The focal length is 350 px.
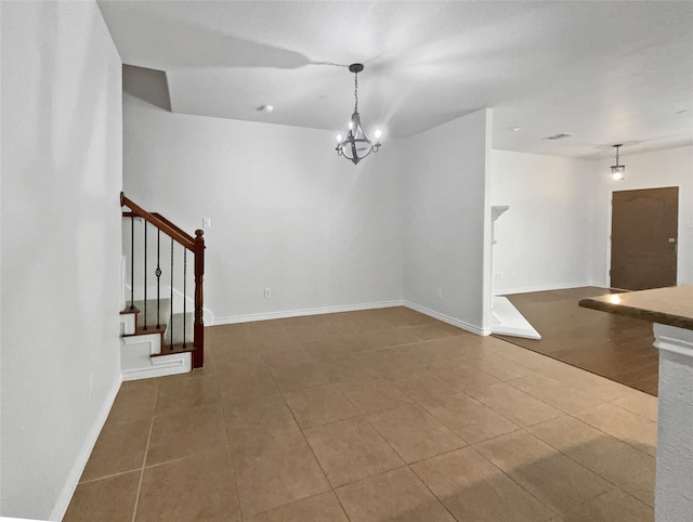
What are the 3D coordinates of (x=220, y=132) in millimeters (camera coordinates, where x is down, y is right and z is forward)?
(-1664, -1636, 4516)

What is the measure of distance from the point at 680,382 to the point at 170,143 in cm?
488

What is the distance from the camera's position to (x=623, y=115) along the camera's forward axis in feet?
14.4

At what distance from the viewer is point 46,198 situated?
1476 millimetres

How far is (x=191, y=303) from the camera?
4.37m

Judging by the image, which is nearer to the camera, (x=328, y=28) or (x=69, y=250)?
(x=69, y=250)

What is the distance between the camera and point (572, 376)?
10.0 ft

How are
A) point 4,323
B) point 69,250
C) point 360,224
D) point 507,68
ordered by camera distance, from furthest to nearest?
point 360,224
point 507,68
point 69,250
point 4,323

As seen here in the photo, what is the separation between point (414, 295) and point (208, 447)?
3966 millimetres

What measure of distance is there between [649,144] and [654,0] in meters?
4.97

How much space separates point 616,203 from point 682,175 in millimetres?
1071

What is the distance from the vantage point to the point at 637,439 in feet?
7.02

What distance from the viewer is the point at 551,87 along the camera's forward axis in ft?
11.6

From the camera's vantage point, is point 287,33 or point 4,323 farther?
point 287,33

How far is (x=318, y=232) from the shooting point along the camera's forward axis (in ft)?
16.9

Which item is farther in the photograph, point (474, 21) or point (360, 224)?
point (360, 224)

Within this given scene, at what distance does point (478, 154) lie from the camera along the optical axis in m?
4.15

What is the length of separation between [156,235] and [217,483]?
130 inches

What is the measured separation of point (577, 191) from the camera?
7.20 meters

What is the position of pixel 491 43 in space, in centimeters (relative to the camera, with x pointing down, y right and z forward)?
(-166, 111, 267)

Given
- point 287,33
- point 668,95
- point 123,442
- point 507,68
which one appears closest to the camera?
point 123,442

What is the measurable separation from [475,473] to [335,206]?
157 inches

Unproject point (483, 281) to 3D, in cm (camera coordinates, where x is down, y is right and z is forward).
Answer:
(24, 164, 416)
